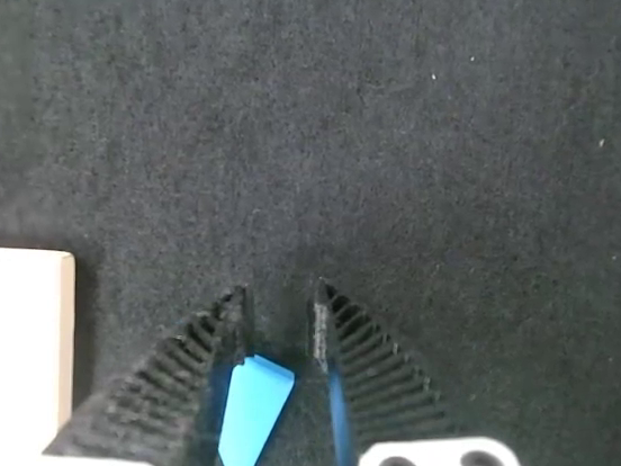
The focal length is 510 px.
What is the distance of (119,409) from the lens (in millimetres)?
87

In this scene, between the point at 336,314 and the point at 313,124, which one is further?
the point at 313,124

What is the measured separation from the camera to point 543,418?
143 millimetres

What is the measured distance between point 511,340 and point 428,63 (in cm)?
7.8

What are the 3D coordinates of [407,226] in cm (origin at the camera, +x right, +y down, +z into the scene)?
(2.6, -0.2, 13.8)

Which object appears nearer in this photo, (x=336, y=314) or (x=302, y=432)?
(x=336, y=314)

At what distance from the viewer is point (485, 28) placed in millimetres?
136

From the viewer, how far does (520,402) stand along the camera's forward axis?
0.14m

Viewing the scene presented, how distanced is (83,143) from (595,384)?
0.502ft

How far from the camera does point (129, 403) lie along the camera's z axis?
87 millimetres

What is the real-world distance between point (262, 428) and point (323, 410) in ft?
0.06

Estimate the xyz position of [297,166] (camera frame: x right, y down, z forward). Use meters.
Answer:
(-0.003, -0.018, 0.137)

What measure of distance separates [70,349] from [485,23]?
139 mm

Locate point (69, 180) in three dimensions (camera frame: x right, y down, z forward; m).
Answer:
(-0.065, -0.014, 0.136)

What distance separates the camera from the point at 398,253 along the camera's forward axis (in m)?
0.14

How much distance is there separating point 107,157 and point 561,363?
0.442ft

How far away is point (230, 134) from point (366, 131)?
36 mm

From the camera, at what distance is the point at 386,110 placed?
0.448 ft

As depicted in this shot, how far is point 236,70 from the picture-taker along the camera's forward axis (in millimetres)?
135

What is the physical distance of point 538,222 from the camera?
139mm

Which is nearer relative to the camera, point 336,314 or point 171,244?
point 336,314
